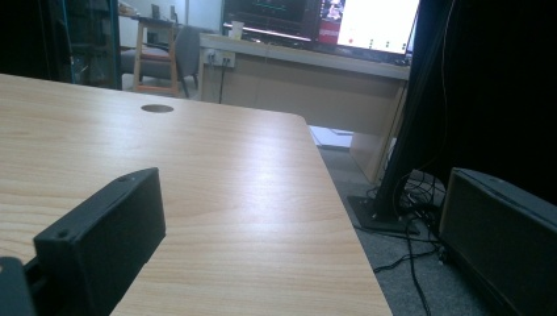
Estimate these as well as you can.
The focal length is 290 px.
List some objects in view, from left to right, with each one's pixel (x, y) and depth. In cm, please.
- grey chair: [187, 48], 207.7 cm
- wooden desk: [258, 223], 22.4 cm
- wooden desk: [365, 99], 167.1 cm
- black monitor stand: [369, 213], 142.9 cm
- computer monitor: [372, 29], 214.1 cm

